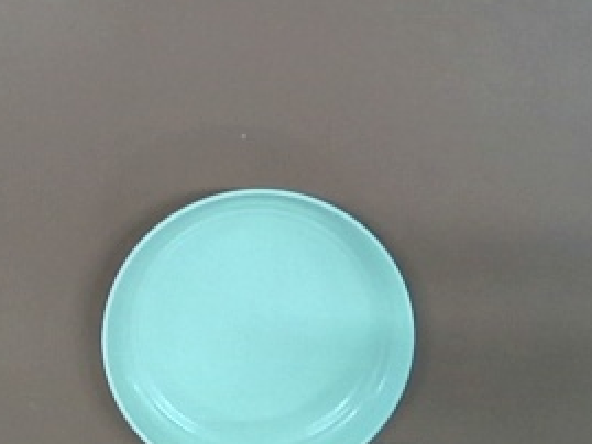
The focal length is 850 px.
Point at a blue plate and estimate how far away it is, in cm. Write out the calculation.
Pixel: (260, 315)
Edge pixels: (104, 338), (412, 338)
Apparent size = 412 - 104 = 308 px
Real size ≈ 19.7 cm
Depth = focal length × real size / apparent size = 850 × 19.7 / 308 = 54.4 cm
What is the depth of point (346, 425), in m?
0.556
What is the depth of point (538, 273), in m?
0.559
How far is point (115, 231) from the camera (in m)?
0.555
